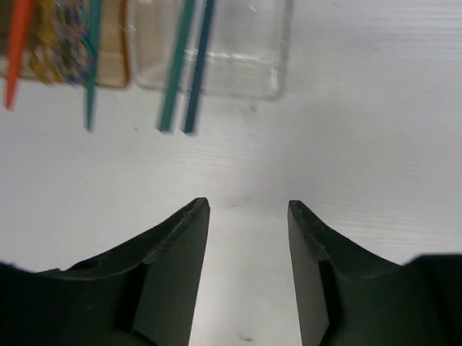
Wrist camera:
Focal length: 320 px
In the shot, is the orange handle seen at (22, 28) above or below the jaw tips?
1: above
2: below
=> 1
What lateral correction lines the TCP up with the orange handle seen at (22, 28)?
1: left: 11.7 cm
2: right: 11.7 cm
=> 1
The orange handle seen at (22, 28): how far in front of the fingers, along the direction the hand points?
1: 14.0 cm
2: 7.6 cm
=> 2
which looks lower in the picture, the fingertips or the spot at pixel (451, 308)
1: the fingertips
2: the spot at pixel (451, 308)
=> 2
